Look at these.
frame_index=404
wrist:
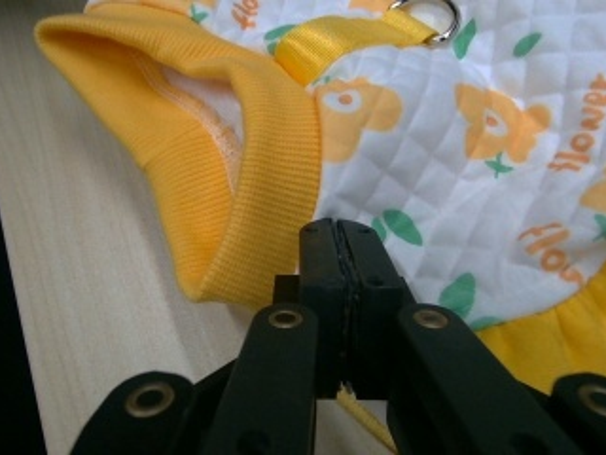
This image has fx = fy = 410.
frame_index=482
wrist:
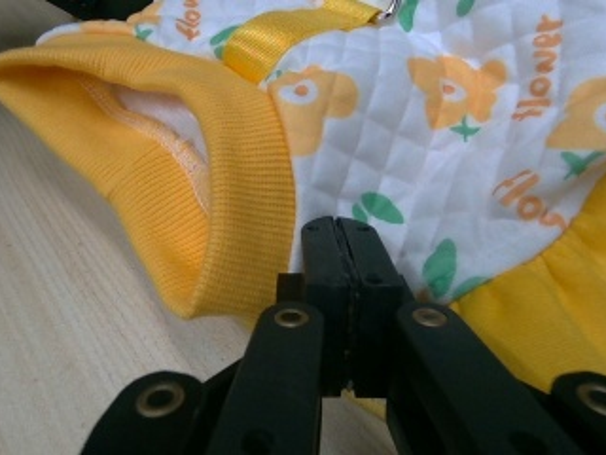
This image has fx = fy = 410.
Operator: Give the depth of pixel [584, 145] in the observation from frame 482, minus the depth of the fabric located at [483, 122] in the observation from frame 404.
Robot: -23 mm
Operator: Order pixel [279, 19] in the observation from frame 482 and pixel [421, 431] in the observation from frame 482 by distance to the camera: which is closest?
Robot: pixel [421, 431] in the observation from frame 482
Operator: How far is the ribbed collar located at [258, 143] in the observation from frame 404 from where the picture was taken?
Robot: 85 mm
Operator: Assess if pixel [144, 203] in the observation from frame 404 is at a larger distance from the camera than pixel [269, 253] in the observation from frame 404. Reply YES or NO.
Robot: YES
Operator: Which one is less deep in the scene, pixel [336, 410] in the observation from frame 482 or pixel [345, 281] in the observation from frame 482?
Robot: pixel [345, 281] in the observation from frame 482
